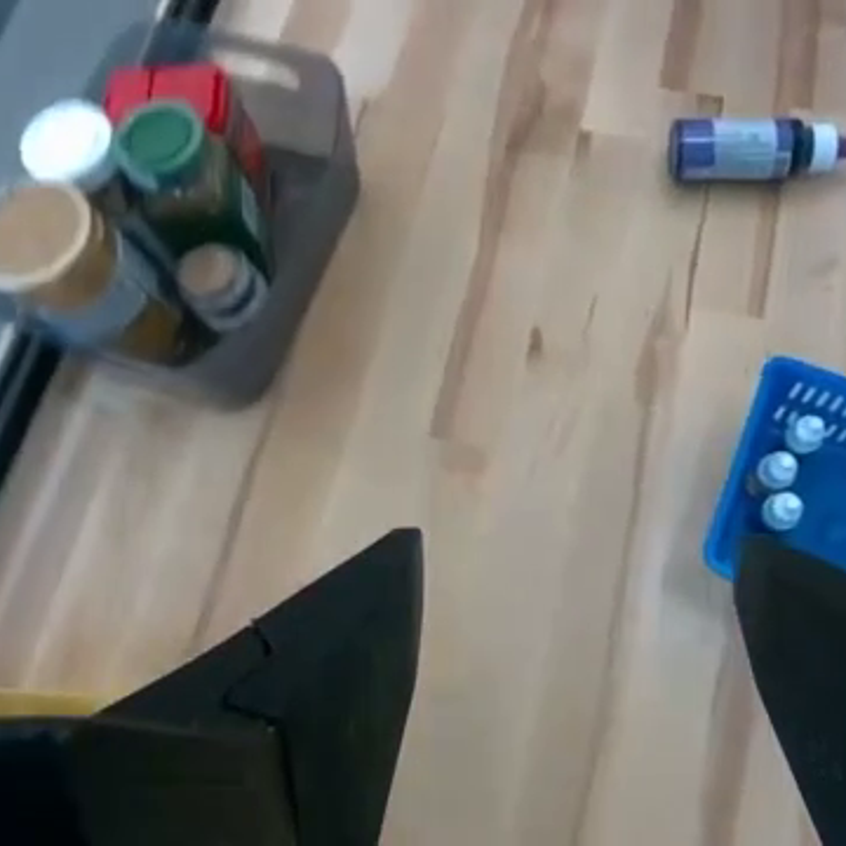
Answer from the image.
fingertip distance (the tan-lidded jar at (52, 257)) = 33.5 cm
fingertip distance (the green-lidded jar at (200, 207)) = 34.8 cm
